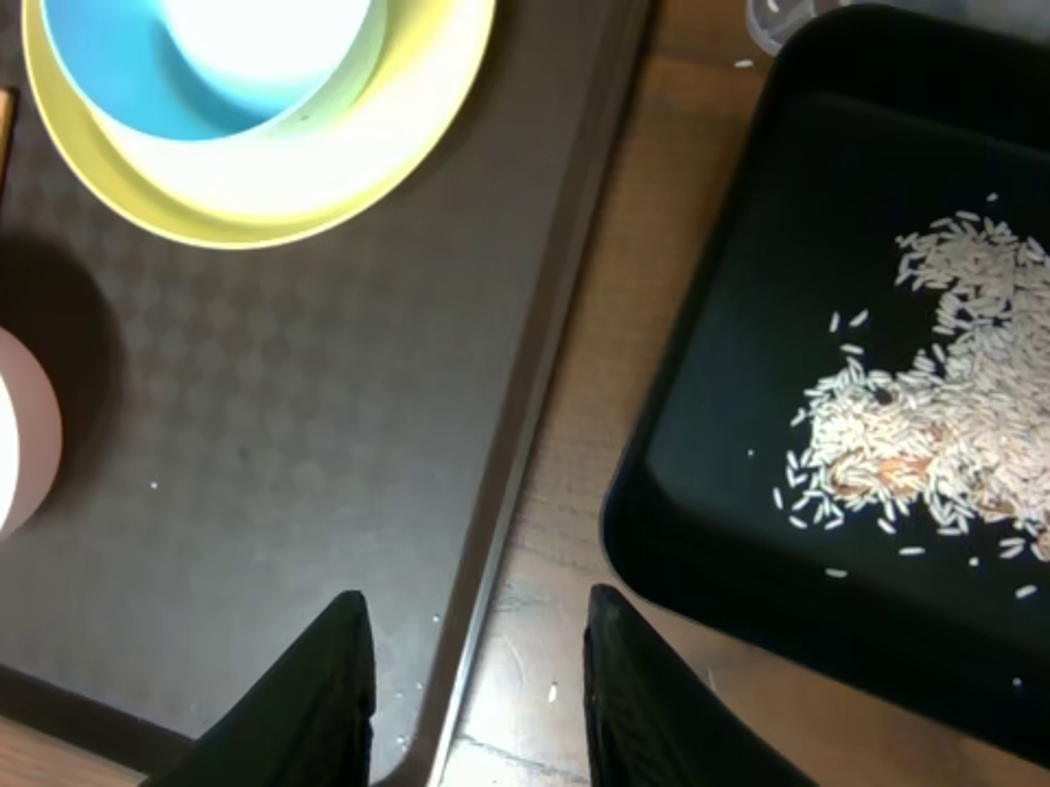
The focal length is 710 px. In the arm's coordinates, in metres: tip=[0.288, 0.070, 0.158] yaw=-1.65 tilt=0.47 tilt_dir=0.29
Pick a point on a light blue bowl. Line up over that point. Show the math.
Light blue bowl: at (143, 57)
Spot straight below the gripper: (547, 490)
Offset right in the image ≈ -0.151 m
Offset up in the image ≈ 0.161 m
Image right, in the arm's axes = (cos(yaw), sin(yaw)) = (cos(-1.65), sin(-1.65)) = (-0.079, -0.997)
Image up, in the arm's axes = (-sin(yaw), cos(yaw)) = (0.997, -0.079)
Move = offset right × image right + offset up × image up = -0.151 × (-0.079, -0.997) + 0.161 × (0.997, -0.079) = (0.172, 0.138) m
Target = tip + move = (0.288, 0.070) + (0.172, 0.138) = (0.460, 0.208) m
Length of the move = √(0.172² + 0.138²) = 0.221 m
Already lined up (within 0.02 m)? 0.221 ≥ 0.02, so no
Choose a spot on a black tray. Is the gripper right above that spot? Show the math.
Black tray: at (924, 112)
Spot straight below the gripper: (547, 490)
Offset right in the image ≈ 0.122 m
Offset up in the image ≈ 0.128 m
Image right, in the arm's axes = (cos(yaw), sin(yaw)) = (cos(-1.65), sin(-1.65)) = (-0.079, -0.997)
Image up, in the arm's axes = (-sin(yaw), cos(yaw)) = (0.997, -0.079)
Move = offset right × image right + offset up × image up = 0.122 × (-0.079, -0.997) + 0.128 × (0.997, -0.079) = (0.118, -0.132) m
Target = tip + move = (0.288, 0.070) + (0.118, -0.132) = (0.406, -0.062) m
Length of the move = √(0.118² + (-0.132)²) = 0.177 m
Lined up (within 0.02 m)? 0.177 ≥ 0.02, so no
